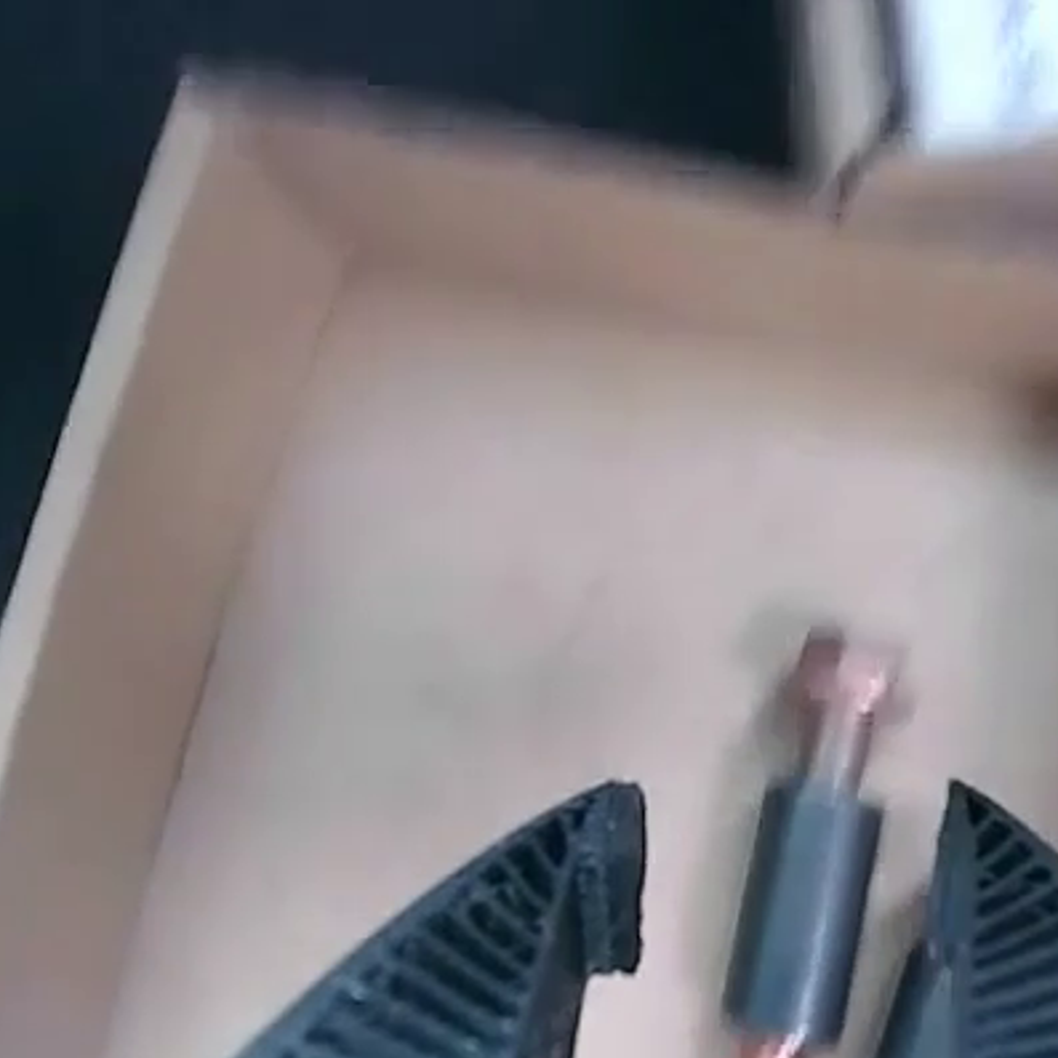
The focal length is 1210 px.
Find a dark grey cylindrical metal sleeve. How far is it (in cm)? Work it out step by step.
Position in the image: (811, 859)
Edge pixels: (778, 1038), (825, 786)
Apparent size = √((825 - 778)² + (1038 - 786)²) = 256 px
Physical size ≈ 3.5 cm
Depth = focal length · physical size / apparent size = 1210 · 3.5 / 256 = 16.5 cm
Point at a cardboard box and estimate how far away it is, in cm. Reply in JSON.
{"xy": [481, 451], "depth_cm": 19.0}
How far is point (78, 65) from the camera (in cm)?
21.1
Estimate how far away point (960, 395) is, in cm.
18.7
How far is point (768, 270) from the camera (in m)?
0.17
